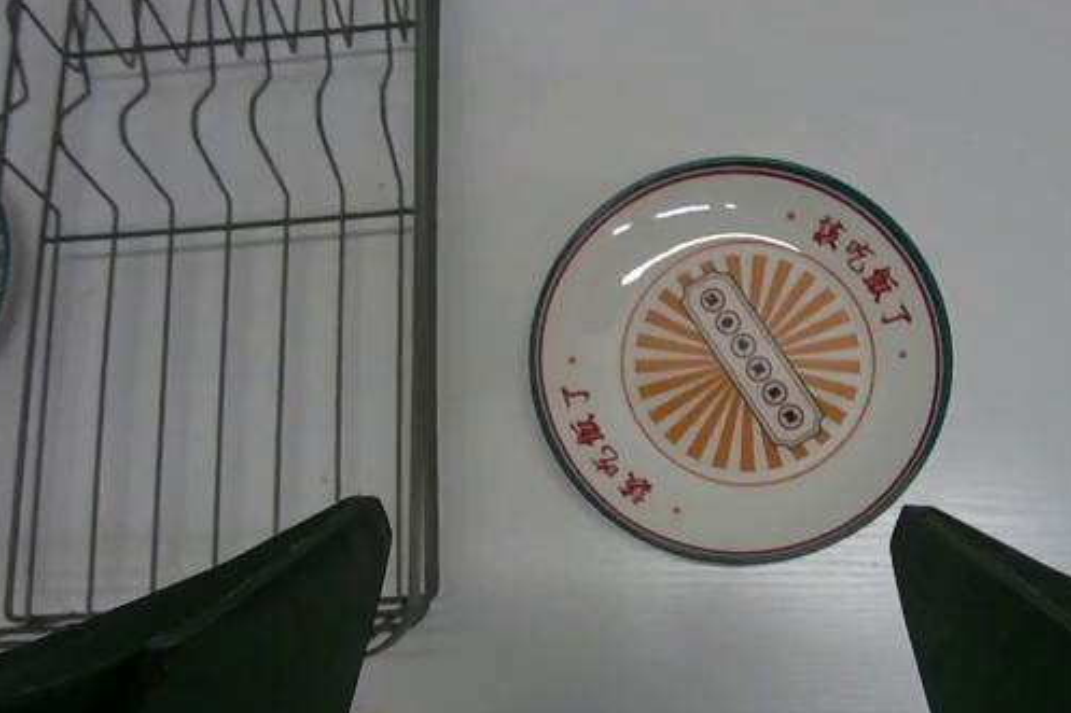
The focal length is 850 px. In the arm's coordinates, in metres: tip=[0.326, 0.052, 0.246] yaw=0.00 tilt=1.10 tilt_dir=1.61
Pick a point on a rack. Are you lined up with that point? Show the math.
Rack: pixel (210, 367)
Where the gripper would land if lowered vertically: (684, 580)
Error right in the picture ≈ -0.242 m
Error up in the picture ≈ 0.109 m
Picture right, in the arm's axes = (cos(yaw), sin(yaw)) = (cos(0.00), sin(0.00)) = (1.000, 0.000)
Picture up, in the arm's axes = (-sin(yaw), cos(yaw)) = (0.000, 1.000)
Move = error right × picture right + error up × picture up = -0.242 × (1.000, 0.000) + 0.109 × (0.000, 1.000) = (-0.242, 0.109) m
Target = tip + move = (0.326, 0.052) + (-0.242, 0.109) = (0.084, 0.161) m
Distance to move = √((-0.242)² + 0.109²) = 0.265 m
Lined up (within 0.02 m)? 0.265 ≥ 0.02, so no
